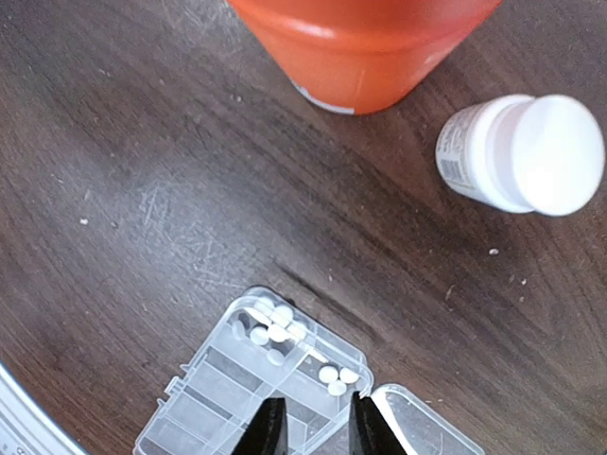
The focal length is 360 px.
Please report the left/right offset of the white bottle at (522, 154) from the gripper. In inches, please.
Right: 1.8 in

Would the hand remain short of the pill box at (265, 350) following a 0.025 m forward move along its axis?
Yes

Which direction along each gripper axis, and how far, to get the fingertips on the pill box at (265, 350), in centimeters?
Left: 2.1 cm, down: 2.1 cm, forward: 4.8 cm

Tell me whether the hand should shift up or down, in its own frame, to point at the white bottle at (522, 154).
Up

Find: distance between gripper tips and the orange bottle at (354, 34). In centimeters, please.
9.3 cm

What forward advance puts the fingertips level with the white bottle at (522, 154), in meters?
0.007 m

